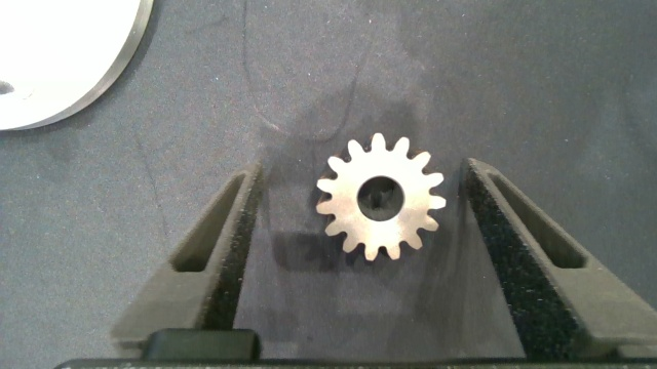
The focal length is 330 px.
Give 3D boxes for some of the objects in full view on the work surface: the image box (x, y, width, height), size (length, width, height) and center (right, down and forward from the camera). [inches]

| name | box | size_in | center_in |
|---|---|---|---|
| small metal gear | [316, 133, 130, 127] | [1.5, 1.5, 1.0] | [0.7, 0.1, 4.7] |

